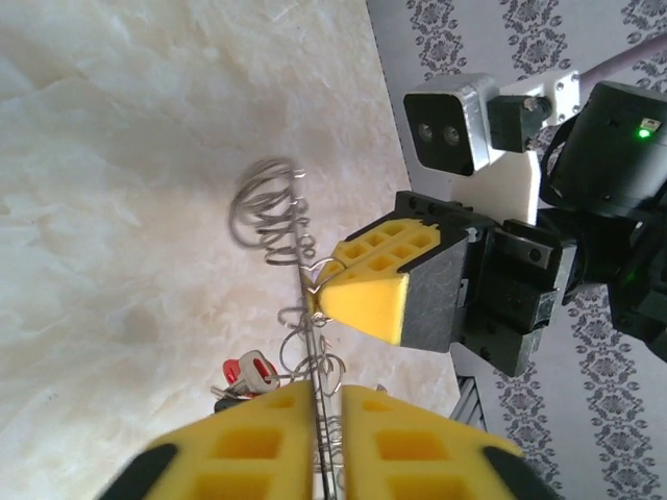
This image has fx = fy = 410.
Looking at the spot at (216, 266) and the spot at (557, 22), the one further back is the spot at (557, 22).
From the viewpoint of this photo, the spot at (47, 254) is 21.6 cm away.
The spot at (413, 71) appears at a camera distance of 68.6 cm.
